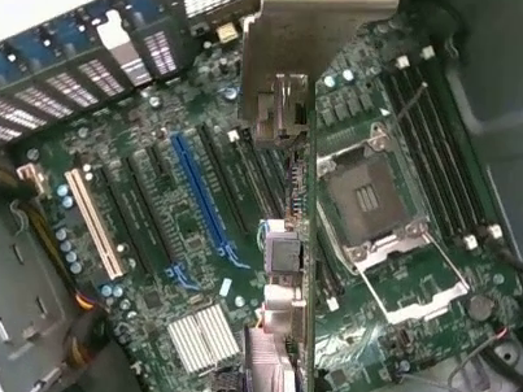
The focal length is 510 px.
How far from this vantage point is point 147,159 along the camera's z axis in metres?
0.388

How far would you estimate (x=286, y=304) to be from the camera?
140 mm

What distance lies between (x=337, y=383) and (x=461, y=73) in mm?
254

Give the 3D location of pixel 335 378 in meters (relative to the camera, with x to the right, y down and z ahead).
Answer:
(0.058, 0.144, 0.394)

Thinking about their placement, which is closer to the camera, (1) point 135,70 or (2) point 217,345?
(1) point 135,70

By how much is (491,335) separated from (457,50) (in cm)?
22.1

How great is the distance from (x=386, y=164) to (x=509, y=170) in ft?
0.282

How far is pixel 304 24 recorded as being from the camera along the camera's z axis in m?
0.100

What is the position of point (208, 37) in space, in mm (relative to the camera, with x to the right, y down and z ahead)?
(-39, -116, 383)

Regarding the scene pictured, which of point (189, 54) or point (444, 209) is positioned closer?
point (189, 54)

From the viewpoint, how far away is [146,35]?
0.968 feet

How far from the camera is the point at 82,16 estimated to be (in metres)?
0.278

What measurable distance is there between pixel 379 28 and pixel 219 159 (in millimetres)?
155

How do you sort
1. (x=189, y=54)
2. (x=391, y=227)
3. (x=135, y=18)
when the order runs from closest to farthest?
(x=135, y=18)
(x=189, y=54)
(x=391, y=227)

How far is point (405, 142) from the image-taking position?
40.2 centimetres

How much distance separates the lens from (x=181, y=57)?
1.191 feet

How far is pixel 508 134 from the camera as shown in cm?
35.9

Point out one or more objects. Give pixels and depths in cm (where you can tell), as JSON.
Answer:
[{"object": "gpu", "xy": [297, 311]}, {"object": "motherboard", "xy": [151, 219], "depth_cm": 38.0}]
